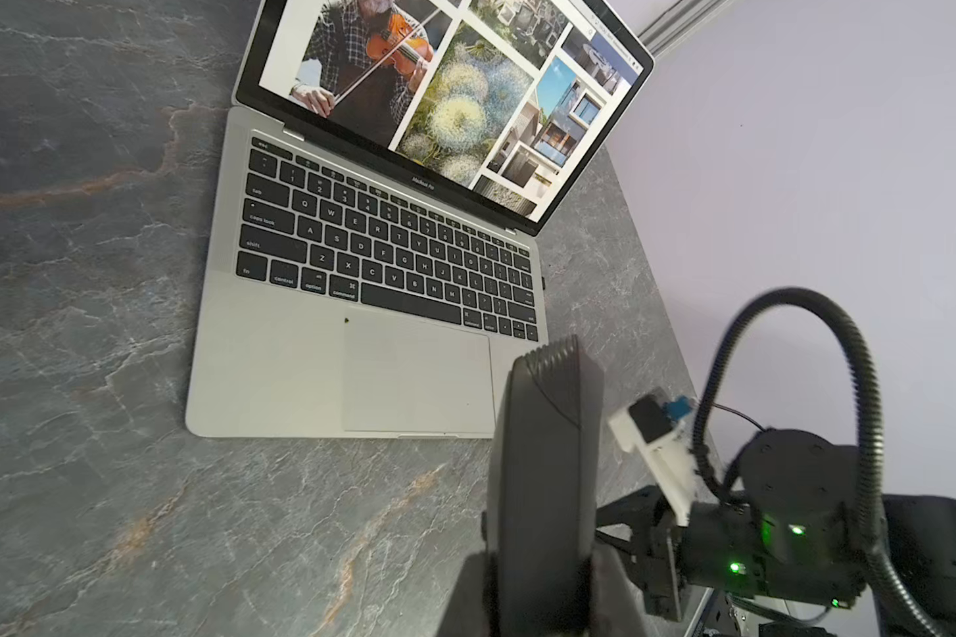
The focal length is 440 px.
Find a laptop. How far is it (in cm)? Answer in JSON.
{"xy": [442, 74], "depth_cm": 35.3}
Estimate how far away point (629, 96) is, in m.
0.442
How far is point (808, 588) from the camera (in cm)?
24.9
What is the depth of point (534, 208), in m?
0.485
